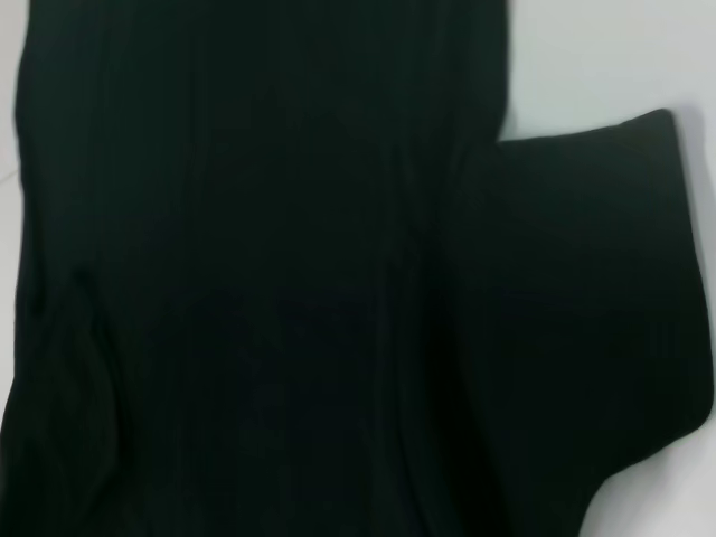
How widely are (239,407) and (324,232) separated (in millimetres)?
109

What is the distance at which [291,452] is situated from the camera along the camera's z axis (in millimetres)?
345

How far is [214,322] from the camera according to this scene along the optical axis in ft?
1.32

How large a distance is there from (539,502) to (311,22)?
28.8cm

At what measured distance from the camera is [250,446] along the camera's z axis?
364mm

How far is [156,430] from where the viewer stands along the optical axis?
423mm

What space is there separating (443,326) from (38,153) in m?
0.47

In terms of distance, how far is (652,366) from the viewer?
24.8cm

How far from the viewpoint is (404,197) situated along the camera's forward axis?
0.33 meters

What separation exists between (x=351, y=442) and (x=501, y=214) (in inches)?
5.01

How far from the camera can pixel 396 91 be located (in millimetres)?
347

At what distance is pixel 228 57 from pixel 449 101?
188 mm

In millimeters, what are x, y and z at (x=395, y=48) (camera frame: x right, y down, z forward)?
(16, -115, 352)

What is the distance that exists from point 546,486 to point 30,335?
44.5 cm

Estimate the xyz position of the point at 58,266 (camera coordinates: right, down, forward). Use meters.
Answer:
(-0.242, -0.004, 0.541)

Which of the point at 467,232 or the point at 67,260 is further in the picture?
the point at 67,260

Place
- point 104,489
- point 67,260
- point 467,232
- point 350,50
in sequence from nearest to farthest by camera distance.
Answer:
1. point 467,232
2. point 350,50
3. point 104,489
4. point 67,260

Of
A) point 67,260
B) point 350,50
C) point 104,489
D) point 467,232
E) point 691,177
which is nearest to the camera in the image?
point 691,177

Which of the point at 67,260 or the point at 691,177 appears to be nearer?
the point at 691,177

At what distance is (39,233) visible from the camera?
578mm

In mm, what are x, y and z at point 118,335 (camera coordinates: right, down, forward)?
(-170, 44, 469)

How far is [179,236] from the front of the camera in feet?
1.45

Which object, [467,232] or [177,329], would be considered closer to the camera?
[467,232]
